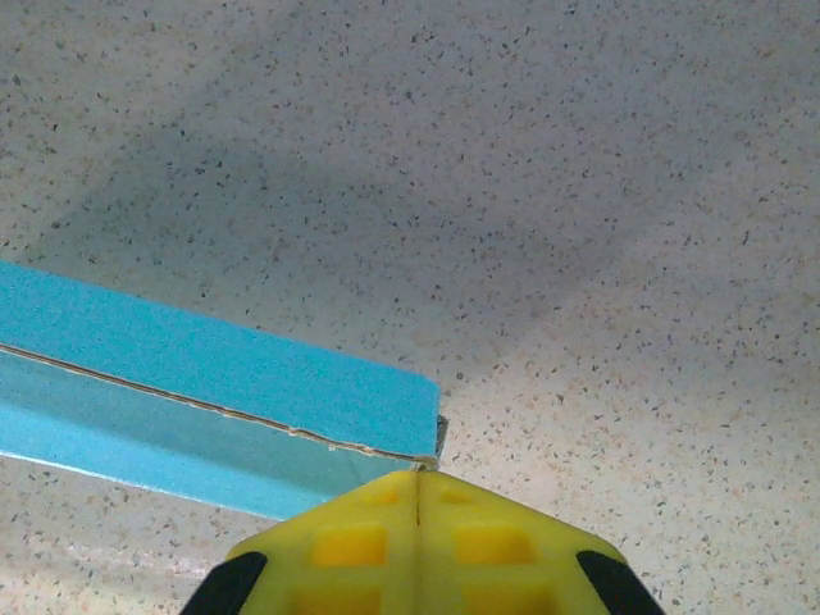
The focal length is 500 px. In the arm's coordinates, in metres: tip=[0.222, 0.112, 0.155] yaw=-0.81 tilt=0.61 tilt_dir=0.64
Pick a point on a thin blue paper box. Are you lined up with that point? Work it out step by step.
Thin blue paper box: pixel (130, 368)
Spot straight below the gripper: (392, 432)
Error right in the picture ≈ -0.058 m
Error up in the picture ≈ 0.025 m
Picture right, in the arm's axes = (cos(yaw), sin(yaw)) = (cos(-0.81), sin(-0.81)) = (0.689, -0.724)
Picture up, in the arm's axes = (-sin(yaw), cos(yaw)) = (0.724, 0.689)
Move = error right × picture right + error up × picture up = -0.058 × (0.689, -0.724) + 0.025 × (0.724, 0.689) = (-0.022, 0.059) m
Goal = tip + move = (0.222, 0.112) + (-0.022, 0.059) = (0.200, 0.171) m
Distance to move = √((-0.022)² + 0.059²) = 0.063 m
Lined up (within 0.02 m)? 0.063 ≥ 0.02, so no
